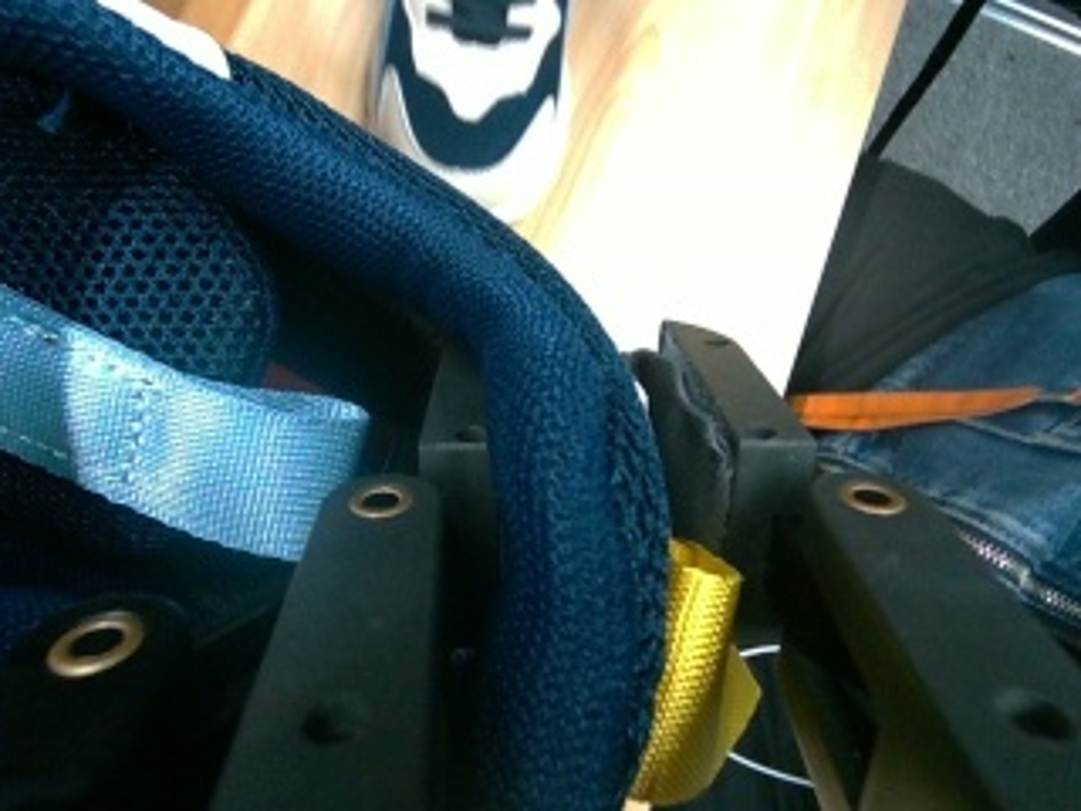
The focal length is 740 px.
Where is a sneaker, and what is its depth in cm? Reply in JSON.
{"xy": [471, 76], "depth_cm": 30.1}
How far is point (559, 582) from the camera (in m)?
0.073
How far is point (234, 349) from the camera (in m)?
0.101
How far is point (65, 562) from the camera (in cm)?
10.0
